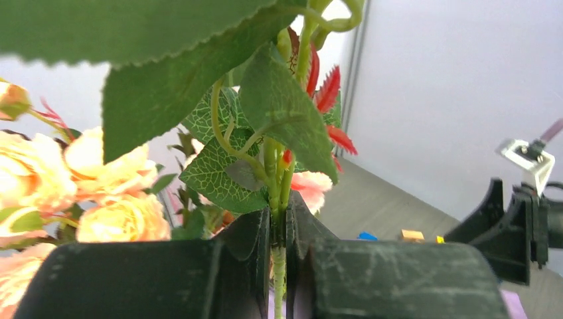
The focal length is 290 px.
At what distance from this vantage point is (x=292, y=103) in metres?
0.081

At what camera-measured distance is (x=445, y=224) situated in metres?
0.789

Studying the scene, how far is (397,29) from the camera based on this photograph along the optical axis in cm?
80.3

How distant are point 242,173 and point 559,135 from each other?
0.812 m

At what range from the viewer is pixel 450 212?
846 millimetres

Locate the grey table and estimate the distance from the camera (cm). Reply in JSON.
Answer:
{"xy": [378, 203], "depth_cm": 85.6}

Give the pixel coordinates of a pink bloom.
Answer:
[312,183]

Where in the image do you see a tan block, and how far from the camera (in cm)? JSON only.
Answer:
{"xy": [411, 234], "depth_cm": 72.1}

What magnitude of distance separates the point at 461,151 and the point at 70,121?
90.5 cm

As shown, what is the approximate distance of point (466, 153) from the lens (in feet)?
2.526

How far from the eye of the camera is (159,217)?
0.849 ft

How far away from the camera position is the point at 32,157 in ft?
0.687

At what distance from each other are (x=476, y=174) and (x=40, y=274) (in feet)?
3.025

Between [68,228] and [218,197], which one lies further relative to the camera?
[68,228]

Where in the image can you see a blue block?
(366, 234)

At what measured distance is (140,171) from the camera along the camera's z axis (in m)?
0.259

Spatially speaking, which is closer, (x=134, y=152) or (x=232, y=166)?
(x=232, y=166)

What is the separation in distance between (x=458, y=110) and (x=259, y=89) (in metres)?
0.828

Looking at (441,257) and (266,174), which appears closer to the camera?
(441,257)

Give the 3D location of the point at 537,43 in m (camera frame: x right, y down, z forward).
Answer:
(0.542, -0.247, 0.601)

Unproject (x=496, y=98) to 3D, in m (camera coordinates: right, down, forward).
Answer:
(0.517, -0.150, 0.682)
